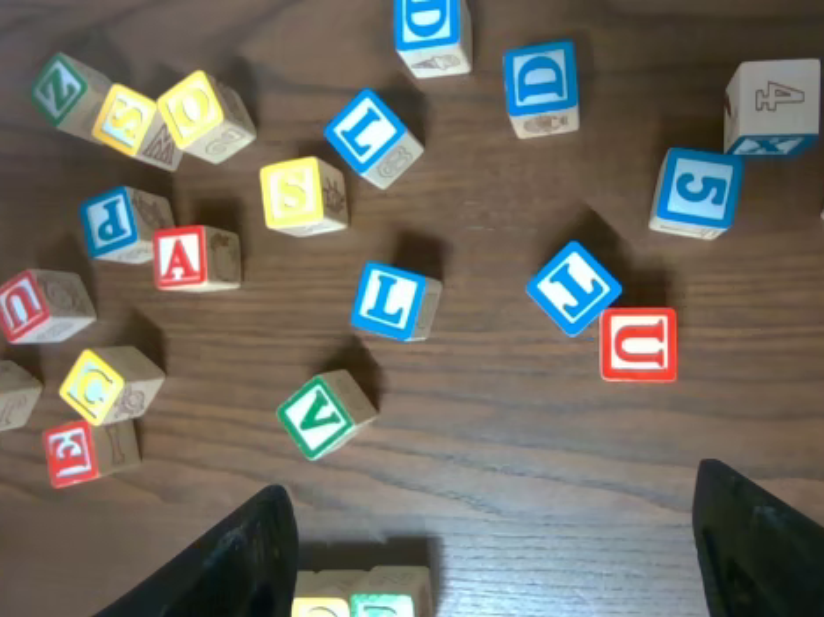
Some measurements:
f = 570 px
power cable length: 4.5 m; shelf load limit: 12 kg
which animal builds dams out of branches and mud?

a beaver

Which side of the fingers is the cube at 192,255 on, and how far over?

left 14.0 cm

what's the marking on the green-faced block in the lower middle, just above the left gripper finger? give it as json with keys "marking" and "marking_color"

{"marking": "letter V", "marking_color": "green"}

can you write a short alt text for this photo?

Wooden alphabet blocks are scattered across a dark wood table, with black gripper fingers at the bottom edge.

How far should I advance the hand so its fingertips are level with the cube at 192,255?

19.2 cm

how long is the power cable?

The power cable is 4.5 m long.

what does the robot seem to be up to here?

picking up or sorting letter blocks

